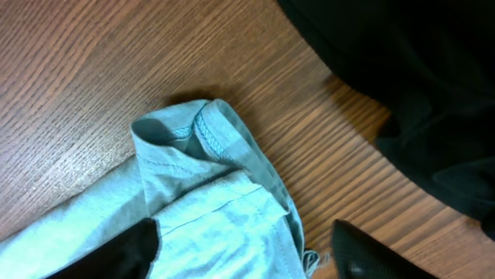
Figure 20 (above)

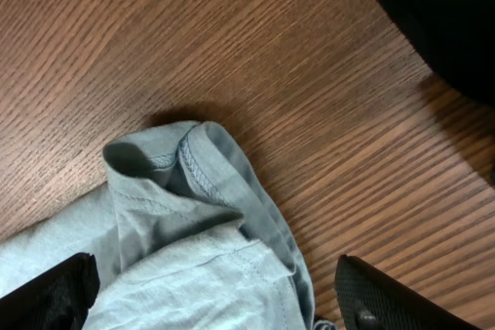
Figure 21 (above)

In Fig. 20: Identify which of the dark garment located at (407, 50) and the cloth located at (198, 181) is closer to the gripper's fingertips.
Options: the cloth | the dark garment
the cloth
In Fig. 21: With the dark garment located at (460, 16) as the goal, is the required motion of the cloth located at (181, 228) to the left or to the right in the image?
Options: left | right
right
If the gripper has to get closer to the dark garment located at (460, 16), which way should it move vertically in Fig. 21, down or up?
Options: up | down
up
